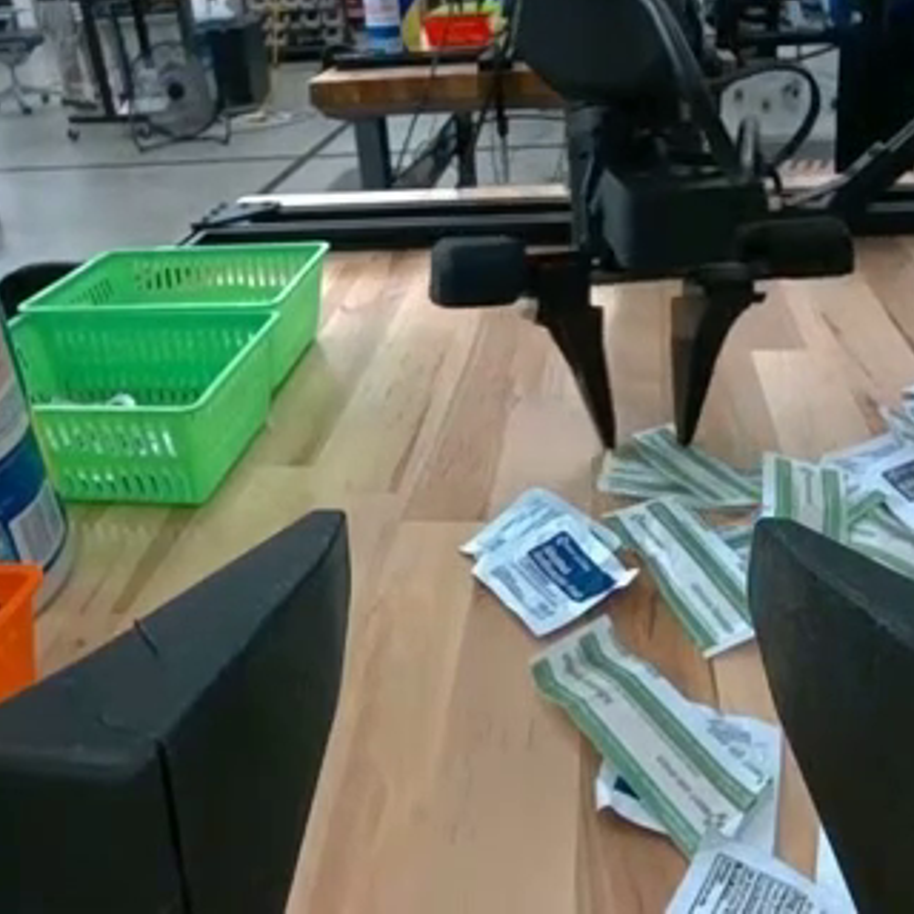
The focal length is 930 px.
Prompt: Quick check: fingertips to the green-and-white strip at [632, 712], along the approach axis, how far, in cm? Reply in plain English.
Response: Only counting the approach direction, the green-and-white strip at [632, 712] is forward of the fingertip plane by 15.2 centimeters.

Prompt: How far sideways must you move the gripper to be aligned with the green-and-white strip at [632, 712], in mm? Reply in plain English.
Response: Taken left-right from the claw, the green-and-white strip at [632, 712] is located 38 millimeters to the right.

